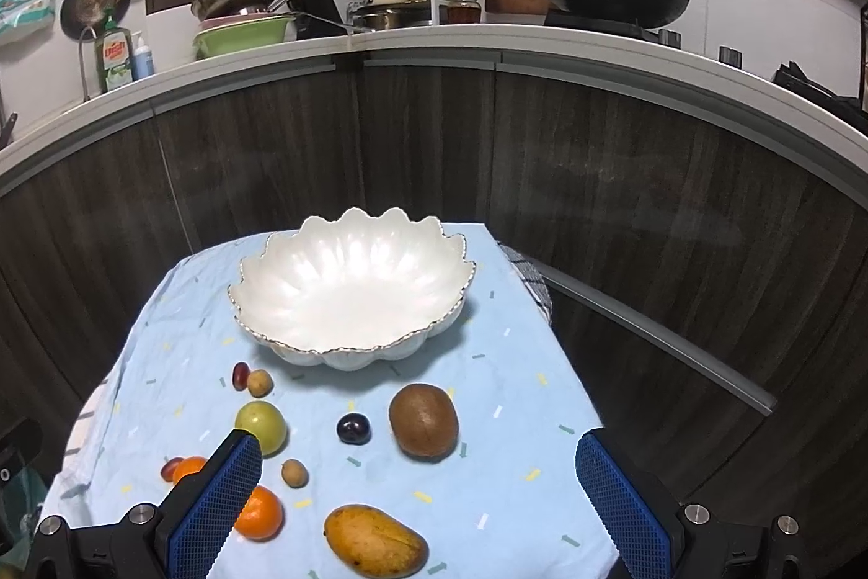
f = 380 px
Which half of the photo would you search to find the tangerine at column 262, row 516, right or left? left
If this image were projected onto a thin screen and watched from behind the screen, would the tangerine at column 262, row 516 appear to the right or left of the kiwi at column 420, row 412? right
